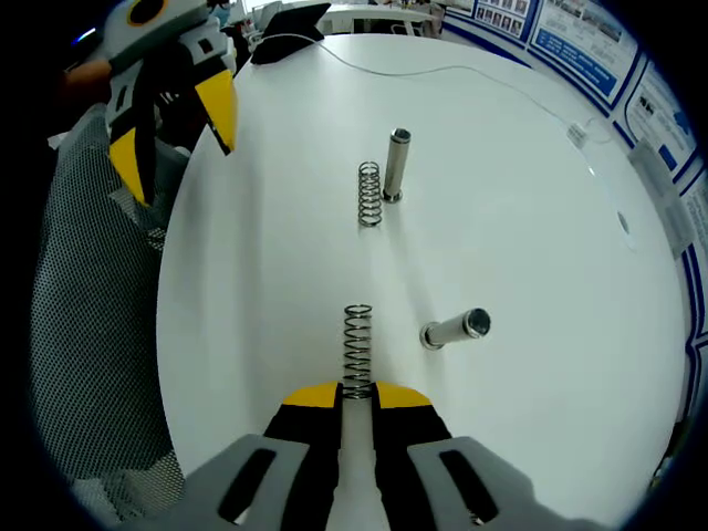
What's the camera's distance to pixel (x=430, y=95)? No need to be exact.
23 centimeters.
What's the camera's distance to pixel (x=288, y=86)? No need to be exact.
24 centimeters.
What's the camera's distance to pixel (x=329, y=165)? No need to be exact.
18 centimeters.
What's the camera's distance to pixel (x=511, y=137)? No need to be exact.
20 centimeters.
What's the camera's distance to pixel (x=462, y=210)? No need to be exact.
16 centimeters.
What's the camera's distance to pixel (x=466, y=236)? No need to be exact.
16 centimeters.
